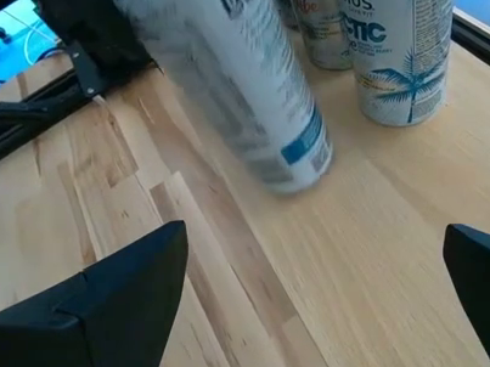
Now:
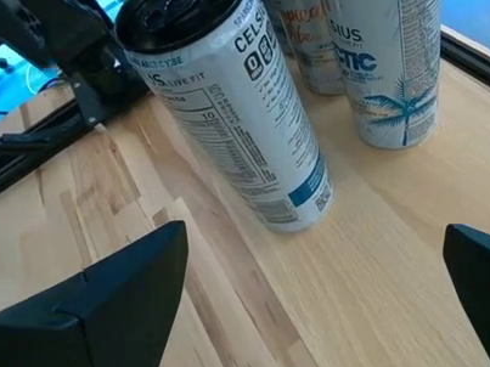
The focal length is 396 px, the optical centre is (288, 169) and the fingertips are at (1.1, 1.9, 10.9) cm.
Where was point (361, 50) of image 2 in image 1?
[371, 19]
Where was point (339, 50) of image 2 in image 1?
[348, 20]
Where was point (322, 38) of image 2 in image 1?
[330, 8]
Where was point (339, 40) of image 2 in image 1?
[348, 9]
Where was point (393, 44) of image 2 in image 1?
[404, 13]
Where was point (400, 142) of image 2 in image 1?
[405, 119]
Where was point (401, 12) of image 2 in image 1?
out of view
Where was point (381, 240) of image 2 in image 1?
[380, 216]
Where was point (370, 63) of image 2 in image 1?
[379, 34]
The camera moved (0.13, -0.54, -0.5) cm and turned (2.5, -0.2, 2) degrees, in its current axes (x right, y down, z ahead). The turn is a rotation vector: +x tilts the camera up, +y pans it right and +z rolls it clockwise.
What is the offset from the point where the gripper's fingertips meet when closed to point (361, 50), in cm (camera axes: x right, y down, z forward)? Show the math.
In image 1: (371, 19)
Lens distortion: small
With the camera's turn undone = (371, 19) rotated by (-2.5, 0.2, -2) degrees = (366, 36)
Shift in y = 36 - 50 = -14 px
Pixels from centre = 36 - 169 = -133 px
Depth = (focal length × move down - pixels from centre × move ahead) / shift = (396 × (-0.54) - (-133) × (-0.5)) / (-14) = (-213.84 - 66.5) / (-14) = -280.34 / (-14) = 20.0 cm
Right of the camera = (x - centre x) × depth / focal length = (361 - 288) × 20.0 / 396 = 3.7 cm
Down from the camera = (y - centre y) × depth / focal length = (50 - 169) × 20.0 / 396 = -6.0 cm
Offset = (right, down, depth) - fingertips = (3.7, -6.0, 20.0) - (1.1, 1.9, 10.9) = (2.6, -7.9, 9.1) cm
Would closing now pinch that exact spot? no
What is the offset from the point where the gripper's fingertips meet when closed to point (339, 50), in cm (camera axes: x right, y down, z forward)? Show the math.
In image 1: (348, 20)
Lens distortion: small
With the camera's turn undone = (348, 20) rotated by (-2.5, 0.2, -2) degrees = (344, 37)
Shift in y = 37 - 50 = -13 px
Pixels from centre = 37 - 169 = -132 px
Depth = (focal length × move down - pixels from centre × move ahead) / shift = (396 × (-0.54) - (-132) × (-0.5)) / (-13) = (-213.84 - 66) / (-13) = -279.84 / (-13) = 21.5 cm
Right of the camera = (x - centre x) × depth / focal length = (339 - 288) × 21.5 / 396 = 2.8 cm
Down from the camera = (y - centre y) × depth / focal length = (50 - 169) × 21.5 / 396 = -6.5 cm
Offset = (right, down, depth) - fingertips = (2.8, -6.5, 21.5) - (1.1, 1.9, 10.9) = (1.7, -8.4, 10.6) cm
Would closing now pinch that exact spot? no
